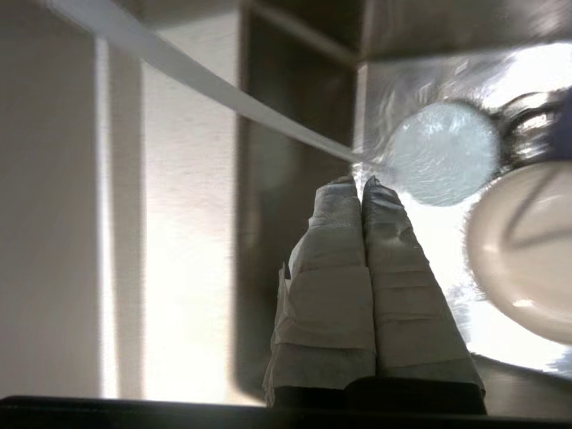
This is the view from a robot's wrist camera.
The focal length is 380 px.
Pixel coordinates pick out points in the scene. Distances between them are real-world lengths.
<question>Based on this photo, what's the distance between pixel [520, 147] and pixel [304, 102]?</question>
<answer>About 24.9 centimeters</answer>
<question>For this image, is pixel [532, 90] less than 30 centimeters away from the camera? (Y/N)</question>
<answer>N</answer>
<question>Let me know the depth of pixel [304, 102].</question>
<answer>About 44.9 centimeters</answer>
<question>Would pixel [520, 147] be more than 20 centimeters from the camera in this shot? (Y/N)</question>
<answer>Y</answer>
